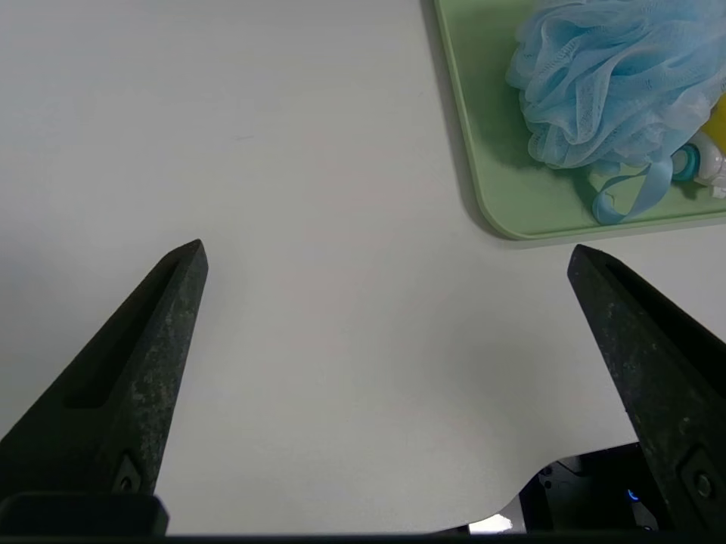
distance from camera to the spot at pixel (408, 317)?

~314 mm

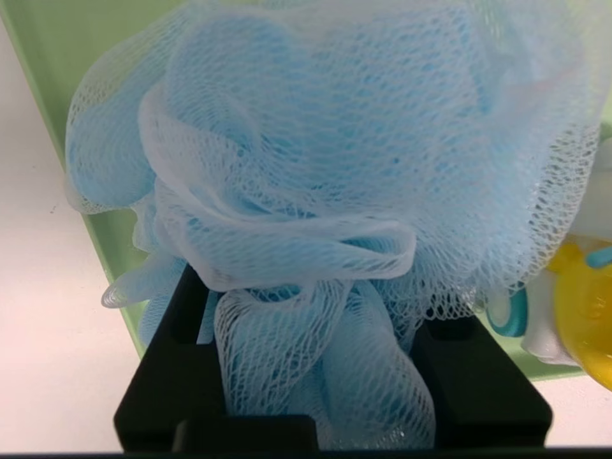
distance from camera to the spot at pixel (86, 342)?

~198 mm

